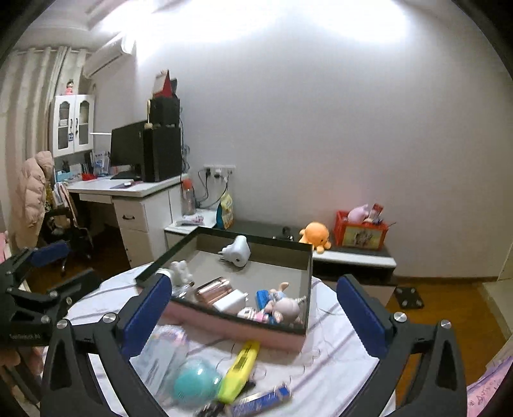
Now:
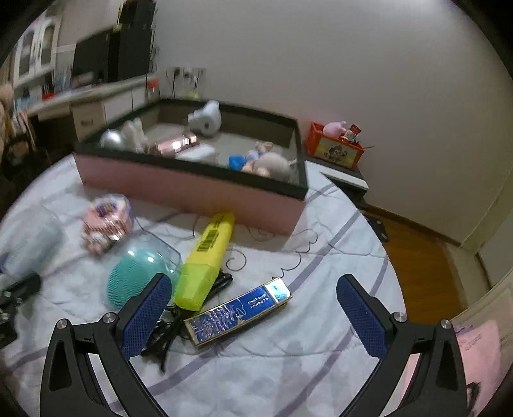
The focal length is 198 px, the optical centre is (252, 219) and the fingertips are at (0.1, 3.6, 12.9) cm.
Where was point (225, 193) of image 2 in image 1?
[252, 332]
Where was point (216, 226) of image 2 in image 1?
[246, 352]
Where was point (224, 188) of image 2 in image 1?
[251, 329]
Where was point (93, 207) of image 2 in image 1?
[158, 334]
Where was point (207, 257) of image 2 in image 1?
[239, 374]
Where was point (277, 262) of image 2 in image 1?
[288, 372]
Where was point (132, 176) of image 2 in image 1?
[185, 314]
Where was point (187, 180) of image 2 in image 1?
[225, 323]
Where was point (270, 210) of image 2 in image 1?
[283, 341]
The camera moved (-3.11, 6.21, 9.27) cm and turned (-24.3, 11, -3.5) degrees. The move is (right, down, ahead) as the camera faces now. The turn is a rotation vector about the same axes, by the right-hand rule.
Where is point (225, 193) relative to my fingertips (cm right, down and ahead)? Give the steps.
Same point in image 1: (252, 332)
Lens distortion: too large to triangulate
Depth by eye ≈ 17.2 cm
Right of the camera = (x - centre x) · depth / focal length = (225 - 252) · 17.2 / 198 = -2.3 cm
Down from the camera = (y - centre y) · depth / focal length = (193 - 219) · 17.2 / 198 = -2.3 cm
Offset = (right, down, depth) - fingertips = (-2.3, -2.3, 17.2) - (0.1, 3.6, 12.9) = (-2.4, -5.9, 4.3) cm
Between the fingers? no
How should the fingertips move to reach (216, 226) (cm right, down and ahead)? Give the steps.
Same point in image 1: (246, 352)
Lens distortion: too large to triangulate
Depth by eye ≈ 16.9 cm
Right of the camera = (x - centre x) · depth / focal length = (216 - 252) · 16.9 / 198 = -3.1 cm
Down from the camera = (y - centre y) · depth / focal length = (226 - 219) · 16.9 / 198 = 0.6 cm
Offset = (right, down, depth) - fingertips = (-3.1, 0.6, 16.9) - (0.1, 3.6, 12.9) = (-3.2, -3.0, 4.0) cm
Between the fingers? no
